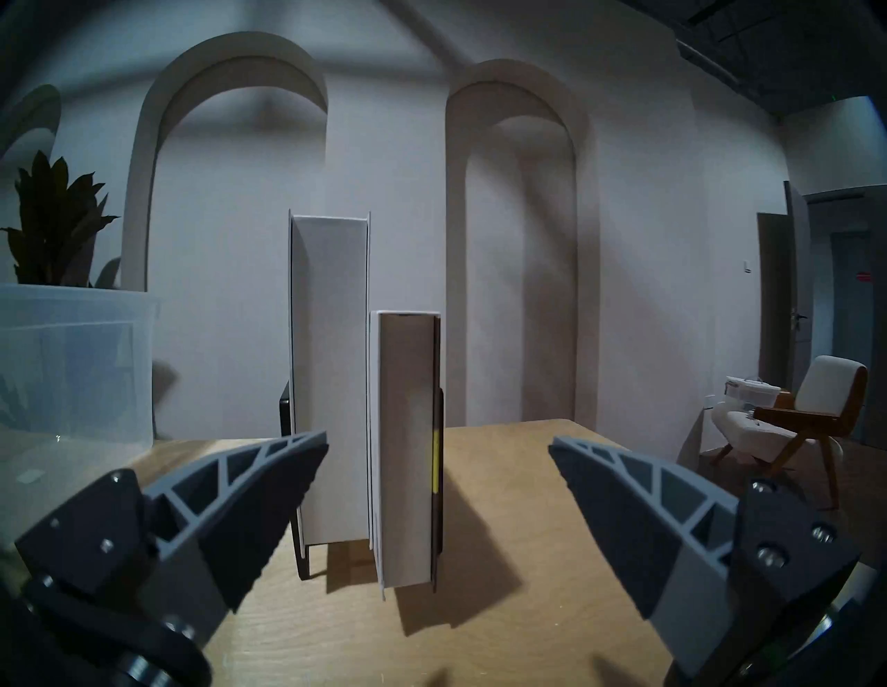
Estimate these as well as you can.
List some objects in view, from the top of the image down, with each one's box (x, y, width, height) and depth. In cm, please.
white book: [290, 216, 80, 334]; 20.1 cm
white book: [368, 311, 74, 279]; 17.1 cm
clear plastic bin: [724, 376, 57, 33]; 167.8 cm

